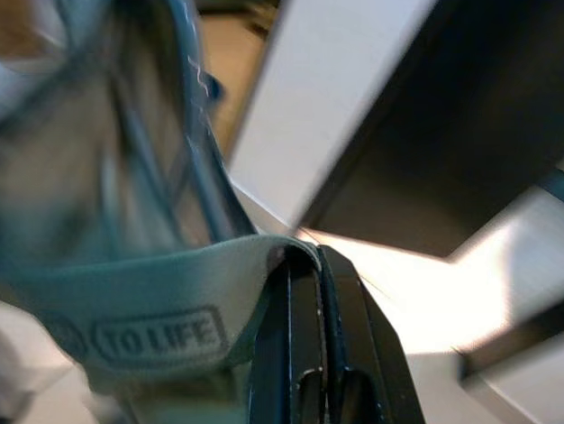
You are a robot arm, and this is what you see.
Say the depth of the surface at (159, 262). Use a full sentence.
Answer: The z-distance from the camera to the surface at (159, 262) is 96mm.
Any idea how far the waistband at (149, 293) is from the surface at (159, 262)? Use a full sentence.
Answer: From the waistband at (149, 293) to the surface at (159, 262) it is 11mm.
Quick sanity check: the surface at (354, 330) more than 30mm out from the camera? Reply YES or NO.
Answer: YES.
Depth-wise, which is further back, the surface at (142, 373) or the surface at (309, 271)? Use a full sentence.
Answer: Of the surface at (142, 373) and the surface at (309, 271), the one sitting further away is the surface at (142, 373).
